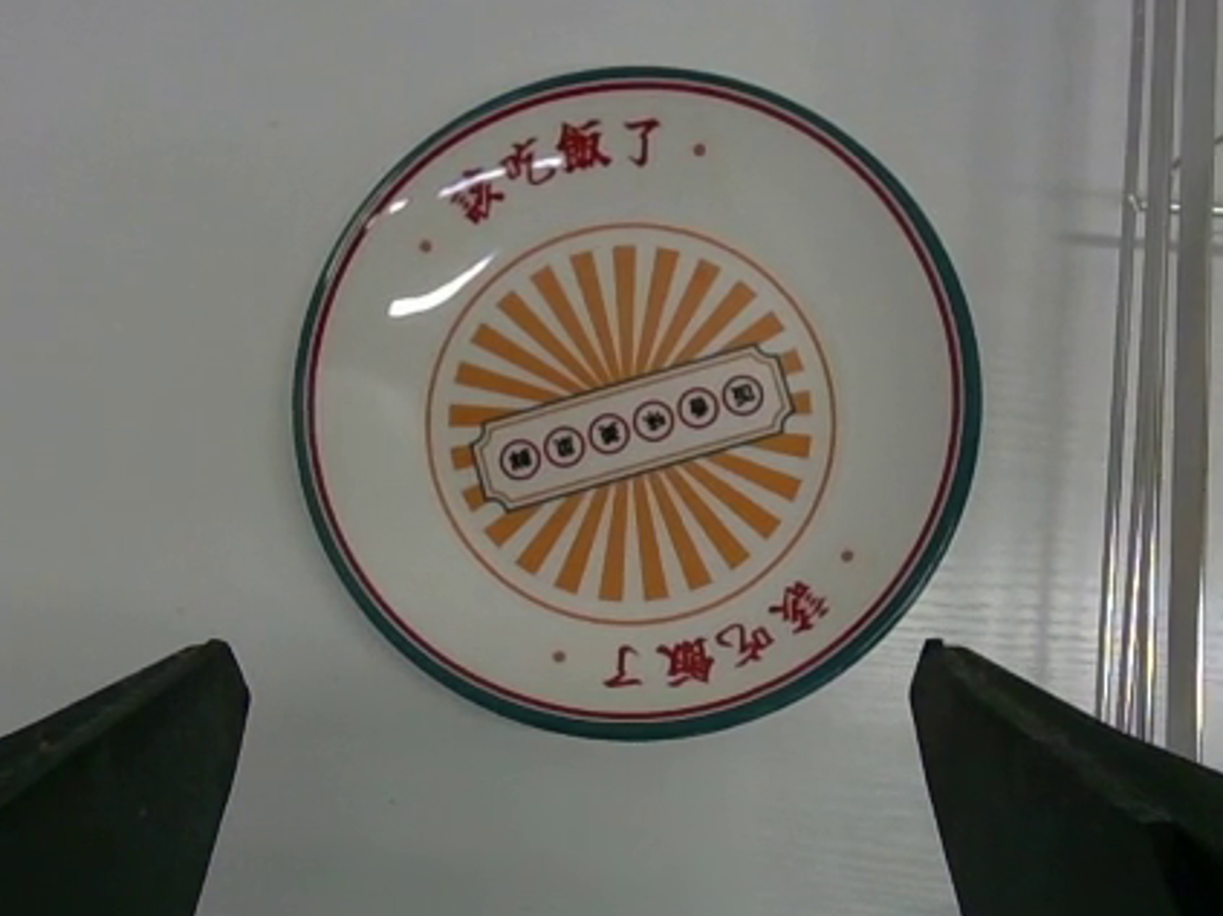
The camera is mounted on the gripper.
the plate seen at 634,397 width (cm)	20
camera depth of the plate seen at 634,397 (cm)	35
